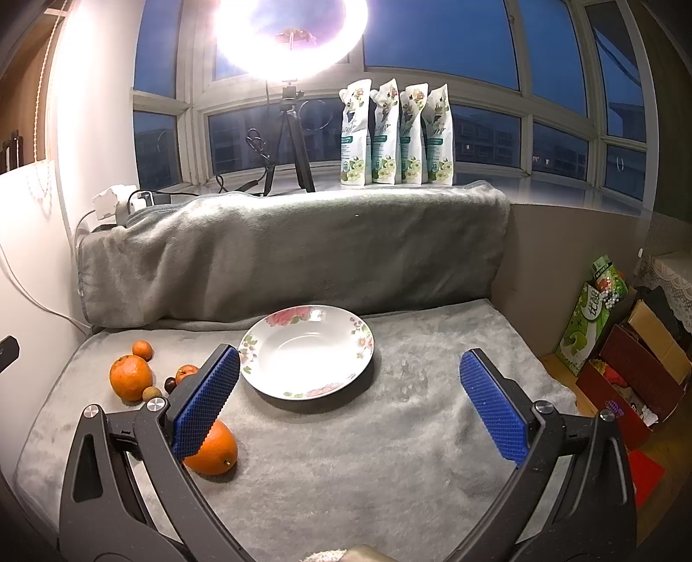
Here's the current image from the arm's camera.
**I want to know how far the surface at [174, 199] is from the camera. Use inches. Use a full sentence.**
The distance from the camera to the surface at [174, 199] is 17.3 inches.

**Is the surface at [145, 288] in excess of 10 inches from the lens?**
yes

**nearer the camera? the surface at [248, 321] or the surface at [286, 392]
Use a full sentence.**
Of the two, the surface at [248, 321] and the surface at [286, 392], the one nearest the camera is the surface at [286, 392].

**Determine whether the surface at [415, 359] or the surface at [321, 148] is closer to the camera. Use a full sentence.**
Between the surface at [321, 148] and the surface at [415, 359], the nearer to the camera turns out to be the surface at [415, 359].

